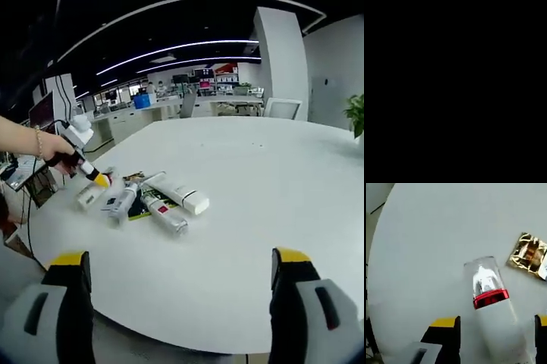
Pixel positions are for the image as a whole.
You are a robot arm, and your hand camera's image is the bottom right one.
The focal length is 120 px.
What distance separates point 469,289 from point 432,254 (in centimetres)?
8.0

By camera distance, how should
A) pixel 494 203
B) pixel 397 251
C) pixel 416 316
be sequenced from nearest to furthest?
pixel 416 316, pixel 494 203, pixel 397 251

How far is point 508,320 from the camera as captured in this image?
0.316 ft

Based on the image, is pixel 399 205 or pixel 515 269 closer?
pixel 515 269

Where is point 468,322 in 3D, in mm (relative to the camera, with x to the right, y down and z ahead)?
(12, 61, 142)

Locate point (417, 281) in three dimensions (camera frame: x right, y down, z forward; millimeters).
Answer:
(-62, 12, 179)

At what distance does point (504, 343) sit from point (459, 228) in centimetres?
17.3

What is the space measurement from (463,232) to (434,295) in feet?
0.34

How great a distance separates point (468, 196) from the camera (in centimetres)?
20.8

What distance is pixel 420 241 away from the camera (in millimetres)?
200

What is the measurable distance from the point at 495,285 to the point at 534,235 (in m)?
0.11

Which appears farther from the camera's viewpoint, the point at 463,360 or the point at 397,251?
the point at 397,251

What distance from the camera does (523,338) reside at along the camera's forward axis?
88mm

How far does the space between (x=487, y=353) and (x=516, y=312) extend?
0.07 m

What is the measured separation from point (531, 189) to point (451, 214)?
18.9 centimetres

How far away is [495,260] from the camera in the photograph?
0.15 m

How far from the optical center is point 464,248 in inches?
6.79

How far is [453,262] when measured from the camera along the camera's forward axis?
6.71 inches

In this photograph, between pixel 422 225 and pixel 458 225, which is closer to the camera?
pixel 458 225

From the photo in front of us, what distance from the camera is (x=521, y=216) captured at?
0.16 m

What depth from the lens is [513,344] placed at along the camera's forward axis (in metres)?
0.09

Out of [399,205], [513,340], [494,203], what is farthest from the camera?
[399,205]

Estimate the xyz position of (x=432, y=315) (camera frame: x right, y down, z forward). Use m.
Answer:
(-0.035, 0.057, 0.158)
